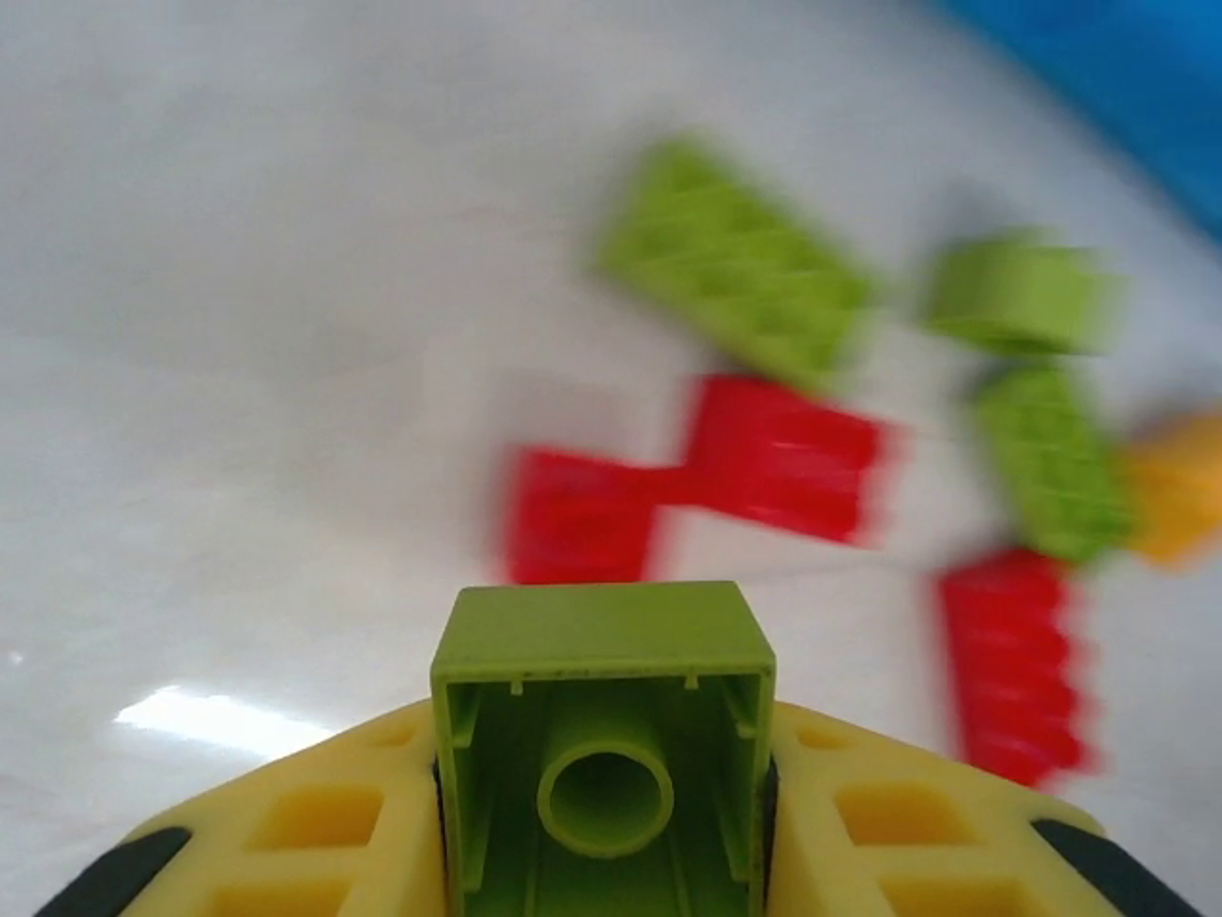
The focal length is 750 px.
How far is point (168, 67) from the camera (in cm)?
14.2
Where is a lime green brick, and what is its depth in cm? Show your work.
Position in the image: (697, 243)
Edge pixels: (700, 331), (780, 209)
Size in pixels = sqrt((780 - 700)^2 + (331 - 209)^2) = 146 px
True size ≈ 3.2 cm
Depth = focal length * true size / size in pixels = 750 * 3.2 / 146 = 16.4 cm
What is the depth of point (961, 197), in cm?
20.1
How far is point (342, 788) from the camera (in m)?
0.07
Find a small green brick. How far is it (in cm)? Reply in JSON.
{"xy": [1054, 457], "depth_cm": 20.6}
